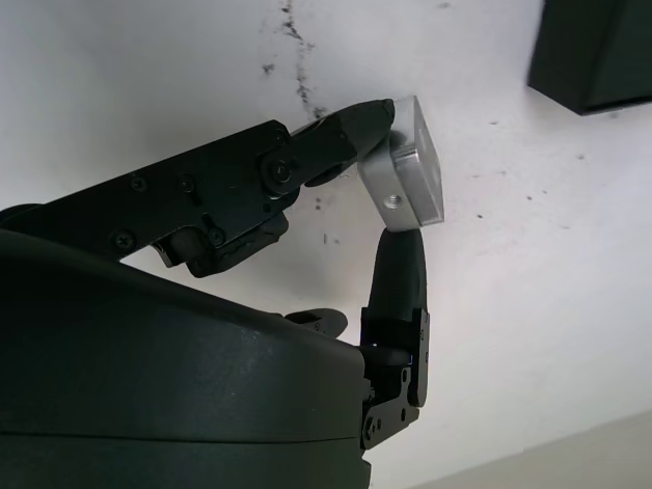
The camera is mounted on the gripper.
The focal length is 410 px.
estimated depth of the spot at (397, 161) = 13.3 cm.
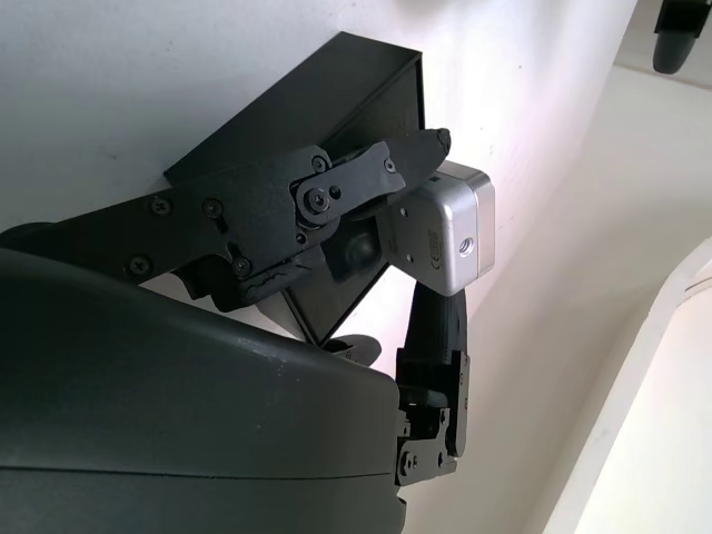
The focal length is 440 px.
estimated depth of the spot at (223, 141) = 13.3 cm.
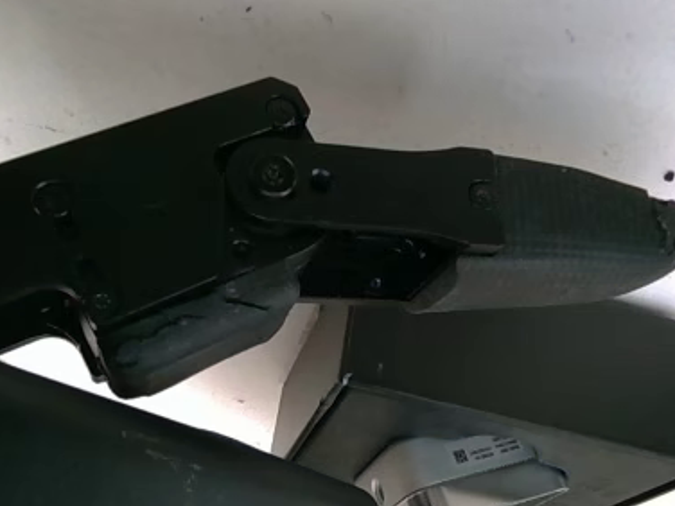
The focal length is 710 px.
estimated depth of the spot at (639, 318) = 16.0 cm.
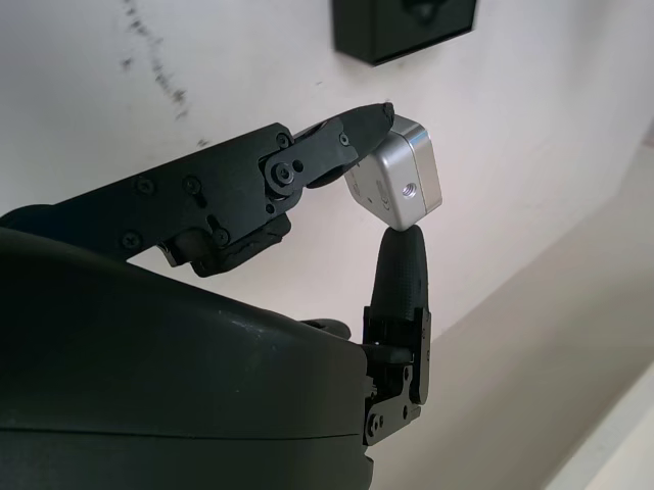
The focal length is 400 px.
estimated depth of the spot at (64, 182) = 21.0 cm.
